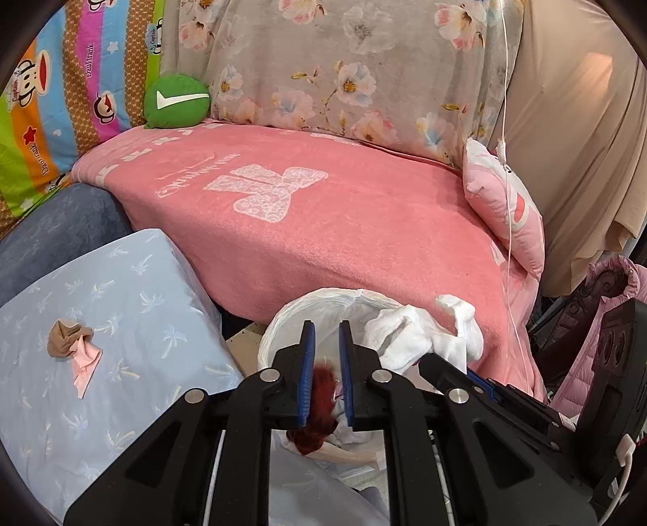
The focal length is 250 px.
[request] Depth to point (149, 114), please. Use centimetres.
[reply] 78.4
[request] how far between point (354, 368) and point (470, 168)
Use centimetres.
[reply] 67.2
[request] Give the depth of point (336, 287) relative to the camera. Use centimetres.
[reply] 40.5
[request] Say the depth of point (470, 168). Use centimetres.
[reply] 55.6
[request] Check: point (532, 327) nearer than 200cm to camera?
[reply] yep
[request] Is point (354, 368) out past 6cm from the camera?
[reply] yep
